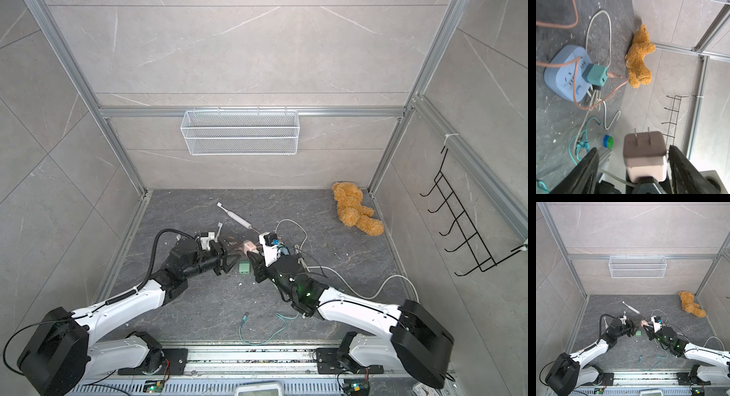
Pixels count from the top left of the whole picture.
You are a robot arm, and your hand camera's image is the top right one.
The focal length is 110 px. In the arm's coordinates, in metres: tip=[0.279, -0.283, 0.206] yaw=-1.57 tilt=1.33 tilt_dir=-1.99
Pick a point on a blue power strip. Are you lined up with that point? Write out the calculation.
Blue power strip: at (558, 73)
Where the gripper would land if it went straight down: (632, 153)
Gap right in the image ≈ 0.083 m (measured parallel to the ground, though from here the point appears left of the landing spot)
Gap up in the image ≈ -0.018 m (measured parallel to the ground, though from here the point appears above the landing spot)
Image right, in the arm's axes = (cos(yaw), sin(yaw)) = (cos(-1.57), sin(-1.57)) = (0.001, -1.000)
Image up, in the arm's axes = (-sin(yaw), cos(yaw)) = (1.000, 0.001)
Move = gap right × image right + gap up × image up = 0.083 × (0.001, -1.000) + (-0.018) × (1.000, 0.001) = (-0.018, -0.083) m
Target = tip + move = (0.279, -0.283) + (-0.018, -0.083) = (0.261, -0.366) m
Distance to move = √((-0.018)² + (-0.083)²) = 0.085 m
Lined up (within 0.02 m)? 0.085 ≥ 0.02, so no
